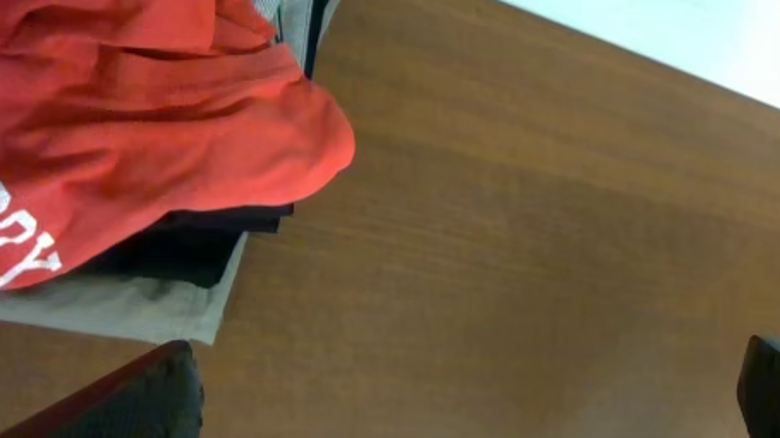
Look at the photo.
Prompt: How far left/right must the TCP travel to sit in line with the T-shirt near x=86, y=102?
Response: left: 0.19 meters

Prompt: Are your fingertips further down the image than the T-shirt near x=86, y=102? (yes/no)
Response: yes

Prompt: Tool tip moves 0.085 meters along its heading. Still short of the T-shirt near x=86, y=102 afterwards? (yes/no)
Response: yes

